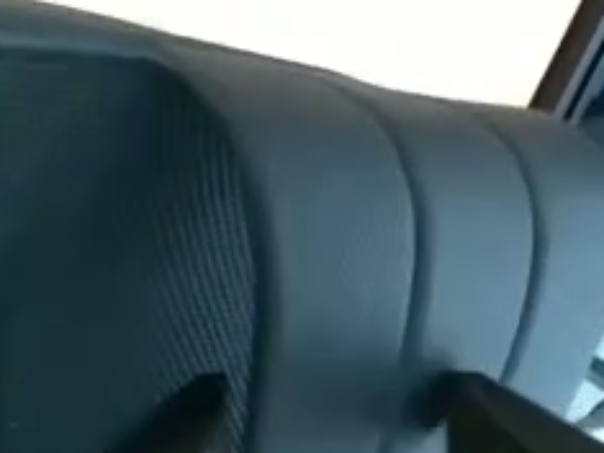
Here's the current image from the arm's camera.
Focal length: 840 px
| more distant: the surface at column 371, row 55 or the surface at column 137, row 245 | the surface at column 371, row 55 |
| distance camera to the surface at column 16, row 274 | 91 mm |
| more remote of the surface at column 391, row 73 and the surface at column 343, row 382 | the surface at column 391, row 73 |
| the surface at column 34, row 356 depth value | 94 mm |
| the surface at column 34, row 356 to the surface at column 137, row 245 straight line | 18 mm |
